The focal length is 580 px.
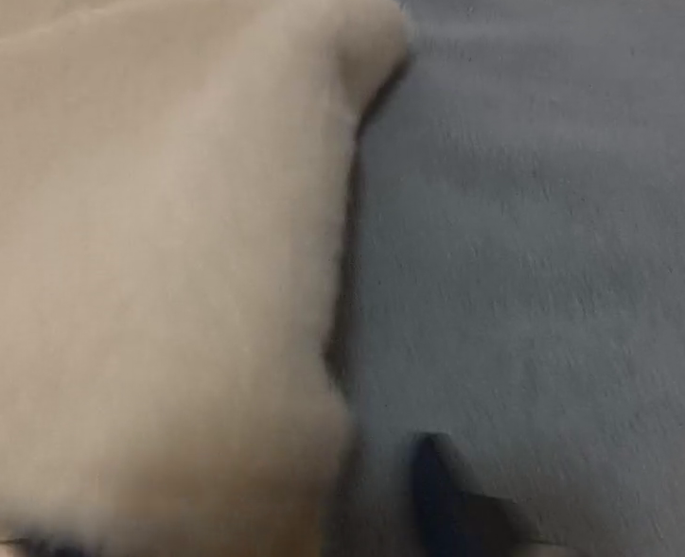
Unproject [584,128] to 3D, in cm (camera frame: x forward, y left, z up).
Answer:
(17.4, -8.0, 4.9)

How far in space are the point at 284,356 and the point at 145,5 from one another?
146 millimetres

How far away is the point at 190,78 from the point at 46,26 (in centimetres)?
8.3

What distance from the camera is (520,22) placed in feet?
0.675

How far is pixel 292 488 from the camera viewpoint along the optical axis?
0.102 metres

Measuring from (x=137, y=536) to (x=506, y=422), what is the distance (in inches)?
3.20

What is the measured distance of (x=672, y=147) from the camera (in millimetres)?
170

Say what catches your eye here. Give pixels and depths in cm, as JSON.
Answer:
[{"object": "blue cover", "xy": [649, 208], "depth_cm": 15.7}, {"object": "garment", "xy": [34, 229], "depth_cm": 13.5}]

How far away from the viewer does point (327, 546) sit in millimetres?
109

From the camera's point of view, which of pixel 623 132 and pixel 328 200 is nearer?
pixel 328 200

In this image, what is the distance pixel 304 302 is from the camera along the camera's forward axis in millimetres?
117

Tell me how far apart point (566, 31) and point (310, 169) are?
13.9cm

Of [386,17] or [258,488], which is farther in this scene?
[386,17]

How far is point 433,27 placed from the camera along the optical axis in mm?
202

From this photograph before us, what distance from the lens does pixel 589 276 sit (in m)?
0.145

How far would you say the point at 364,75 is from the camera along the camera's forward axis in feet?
0.564

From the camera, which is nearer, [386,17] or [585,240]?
[585,240]

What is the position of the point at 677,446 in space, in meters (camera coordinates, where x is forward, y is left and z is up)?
(0.119, -0.082, -0.039)
